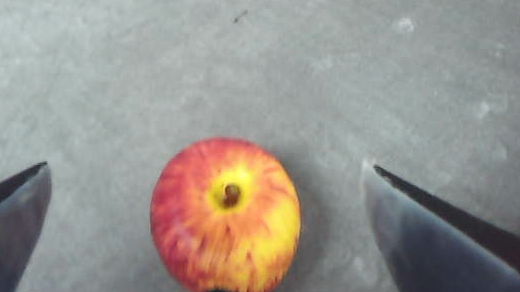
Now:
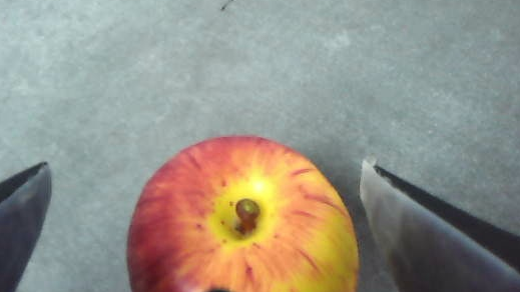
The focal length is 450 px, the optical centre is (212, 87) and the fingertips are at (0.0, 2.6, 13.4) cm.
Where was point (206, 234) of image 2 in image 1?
[204, 203]
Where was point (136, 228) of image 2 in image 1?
[158, 193]
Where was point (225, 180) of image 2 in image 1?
[221, 169]
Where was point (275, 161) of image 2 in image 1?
[255, 160]
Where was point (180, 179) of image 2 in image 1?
[191, 164]
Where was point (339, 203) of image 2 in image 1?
[293, 193]
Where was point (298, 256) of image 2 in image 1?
[259, 223]
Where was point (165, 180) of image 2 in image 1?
[180, 164]
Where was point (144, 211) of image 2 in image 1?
[165, 183]
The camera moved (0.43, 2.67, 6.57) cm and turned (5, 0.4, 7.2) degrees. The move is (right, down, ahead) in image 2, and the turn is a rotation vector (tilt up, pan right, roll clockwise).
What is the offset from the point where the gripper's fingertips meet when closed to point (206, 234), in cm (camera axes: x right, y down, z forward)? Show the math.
Match in image 1: (204, 203)
Lens distortion: small
Corrected for the turn = (204, 203) rotated by (-5, -0.4, -7.2) degrees = (218, 246)
Parallax in x = 218 − 206 = 12 px
Pixels from centre = 218 − 212 = 6 px
Depth = (focal length × move right − pixels from centre × move ahead) ÷ parallax = (450 × 0.43 − 6 × 6.57) ÷ 12 = (193.5 − 39.42) ÷ 12 = 154.08 ÷ 12 = 12.8 cm
Right of the camera = (x − centre x) × depth ÷ focal length = (206 − 212) × 12.8 ÷ 450 = -0.2 cm
Down from the camera = (y − centre y) × depth ÷ focal length = (234 − 87) × 12.8 ÷ 450 = 4.2 cm
From the fingertips = (right, down, depth) − fingertips = (-0.2, 4.2, 12.8) − (0.0, 2.6, 13.4) = (-0.2, 1.6, -0.6) cm
Between the fingers? maybe
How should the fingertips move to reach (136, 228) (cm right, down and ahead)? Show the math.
Match in image 1: (158, 193)
Lens distortion: small
Corrected for the turn = (158, 193) rotated by (-5, -0.4, -7.2) degrees = (170, 242)
Parallax in x = 170 − 136 = 34 px
Pixels from centre = 170 − 212 = -42 px
Depth = (focal length × move right − pixels from centre × move ahead) ÷ parallax = (450 × 0.43 − (-42) × 6.57) ÷ 34 = (193.5 − (-275.94)) ÷ 34 = 469.44 ÷ 34 = 13.8 cm
Right of the camera = (x − centre x) × depth ÷ focal length = (136 − 212) × 13.8 ÷ 450 = -2.3 cm
Down from the camera = (y − centre y) × depth ÷ focal length = (228 − 87) × 13.8 ÷ 450 = 4.3 cm
From the fingertips = (right, down, depth) − fingertips = (-2.3, 4.3, 13.8) − (0.0, 2.6, 13.4) = (-2.3, 1.7, 0.4) cm
Between the fingers? maybe
